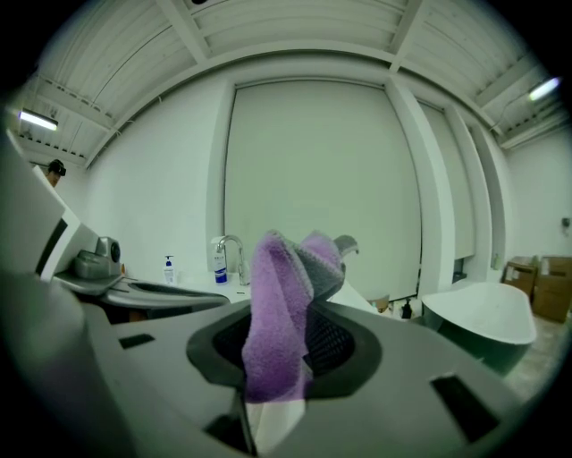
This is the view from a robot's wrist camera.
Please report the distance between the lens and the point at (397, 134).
approximately 33.2 inches

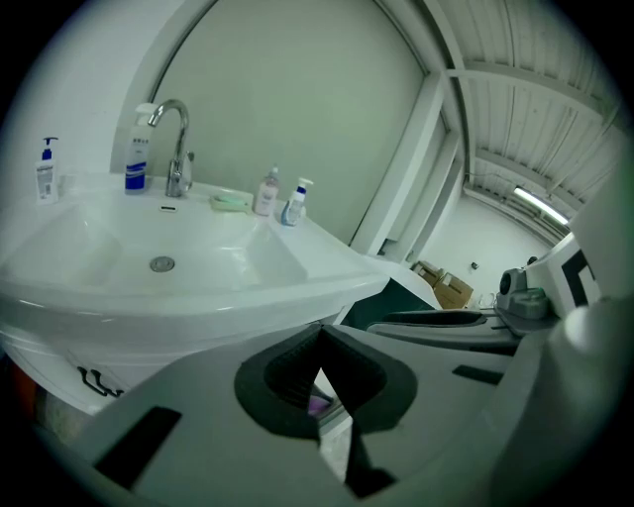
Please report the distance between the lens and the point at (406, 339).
approximately 3.3 inches

